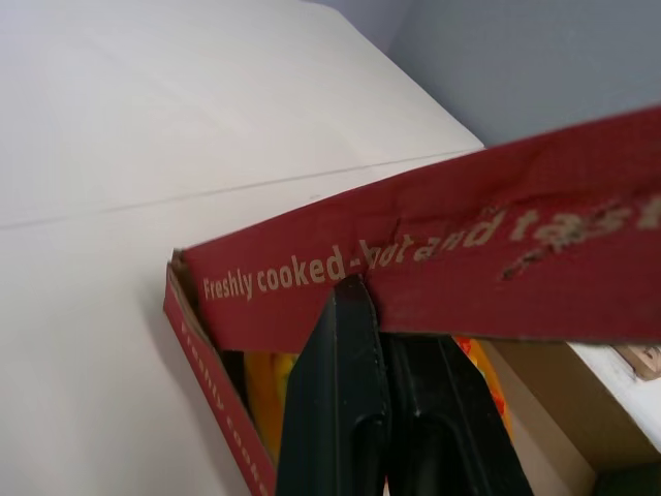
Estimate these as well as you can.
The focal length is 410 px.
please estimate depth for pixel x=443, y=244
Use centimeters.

Seen from the camera, pixel x=443, y=244 lies at a depth of 7.5 cm.

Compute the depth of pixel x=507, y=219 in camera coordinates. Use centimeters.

The estimated depth of pixel x=507, y=219 from the camera is 6.5 cm.

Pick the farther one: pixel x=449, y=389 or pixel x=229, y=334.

Of pixel x=449, y=389 and pixel x=229, y=334, the more remote from the camera is pixel x=229, y=334.

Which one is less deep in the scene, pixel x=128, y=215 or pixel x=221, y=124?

From the camera's viewpoint, the closer of pixel x=128, y=215 and pixel x=221, y=124 is pixel x=128, y=215.

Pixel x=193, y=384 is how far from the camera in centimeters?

Pixel x=193, y=384 has a depth from the camera of 18.5 cm.

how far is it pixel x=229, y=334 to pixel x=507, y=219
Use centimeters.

distance from pixel x=229, y=334 to pixel x=507, y=219 is roughly 11.8 cm

